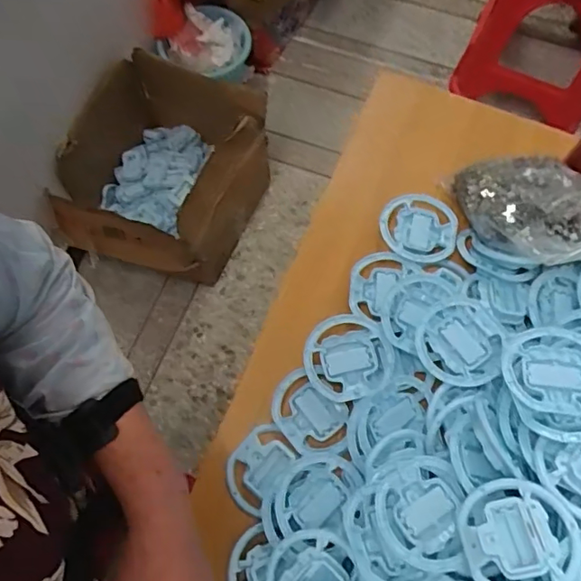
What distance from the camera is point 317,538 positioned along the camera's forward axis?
57.7cm

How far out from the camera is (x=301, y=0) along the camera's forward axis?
2.113 meters

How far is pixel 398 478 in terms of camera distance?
1.897 feet

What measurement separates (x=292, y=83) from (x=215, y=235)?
87.1 cm

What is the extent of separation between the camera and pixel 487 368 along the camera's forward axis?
0.652 meters

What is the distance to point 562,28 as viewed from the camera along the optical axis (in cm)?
212.4

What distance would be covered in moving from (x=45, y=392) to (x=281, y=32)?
1.863 metres

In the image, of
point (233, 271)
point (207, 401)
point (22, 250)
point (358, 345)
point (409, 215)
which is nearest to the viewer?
point (22, 250)

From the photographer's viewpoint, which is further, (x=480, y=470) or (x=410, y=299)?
(x=410, y=299)

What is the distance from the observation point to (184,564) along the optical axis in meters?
0.424

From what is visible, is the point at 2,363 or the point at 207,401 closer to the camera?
the point at 2,363

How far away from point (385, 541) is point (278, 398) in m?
0.204

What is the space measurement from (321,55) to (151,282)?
111.0cm

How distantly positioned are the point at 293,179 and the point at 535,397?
1271 millimetres

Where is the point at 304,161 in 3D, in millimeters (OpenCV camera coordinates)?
(45, -412, 1774)

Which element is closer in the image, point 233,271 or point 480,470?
point 480,470

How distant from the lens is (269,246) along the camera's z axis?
1648mm

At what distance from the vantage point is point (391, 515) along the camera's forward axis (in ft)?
1.830

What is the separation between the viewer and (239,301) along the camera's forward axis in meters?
1.599

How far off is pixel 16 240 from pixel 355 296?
42.9cm

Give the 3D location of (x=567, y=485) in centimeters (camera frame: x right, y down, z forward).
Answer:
(26.3, 18.5, 53.0)

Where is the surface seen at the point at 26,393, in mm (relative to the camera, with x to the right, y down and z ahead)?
(-208, 81, 435)

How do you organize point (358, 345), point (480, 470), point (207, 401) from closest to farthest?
point (480, 470)
point (358, 345)
point (207, 401)
